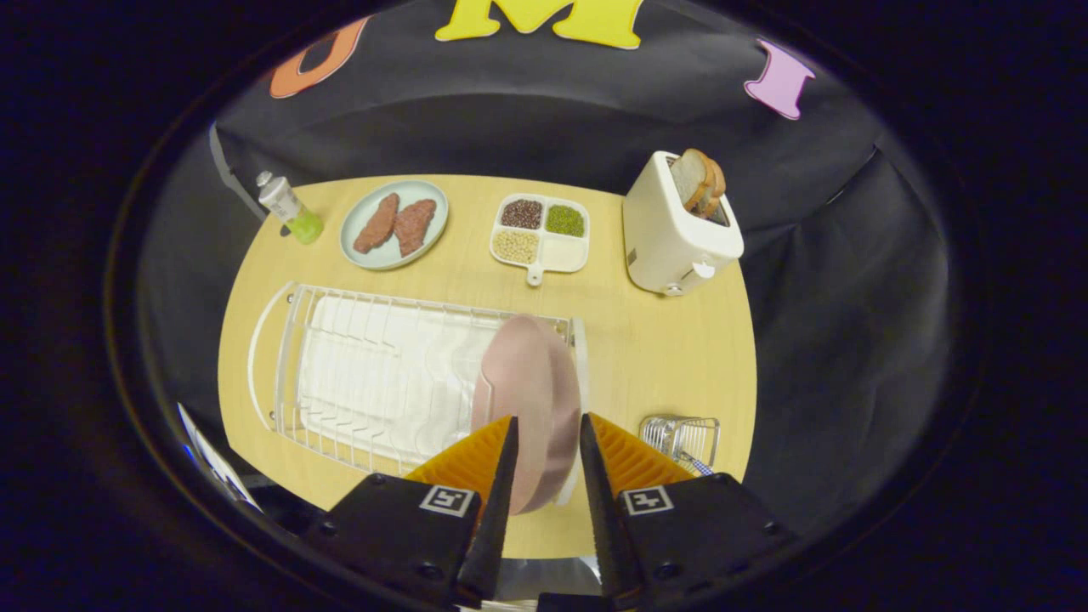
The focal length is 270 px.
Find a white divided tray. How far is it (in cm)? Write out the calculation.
Position in the image: (541, 234)
Endpoints: (491, 233), (588, 248)
Apparent span = sqrt((588 - 491)^2 + (248 - 233)^2) = 98 px
Actual span ≈ 16.9 cm
Depth = focal length * actual span / apparent span = 270 * 16.9 / 98 = 46.6 cm
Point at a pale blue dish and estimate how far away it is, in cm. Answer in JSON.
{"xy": [394, 225], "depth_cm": 41.4}
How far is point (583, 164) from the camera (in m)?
0.514
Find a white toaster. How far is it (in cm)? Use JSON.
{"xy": [677, 229], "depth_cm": 31.4}
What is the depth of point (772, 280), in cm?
70.3
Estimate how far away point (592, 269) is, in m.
0.456
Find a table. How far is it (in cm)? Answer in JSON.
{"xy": [664, 348], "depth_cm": 42.3}
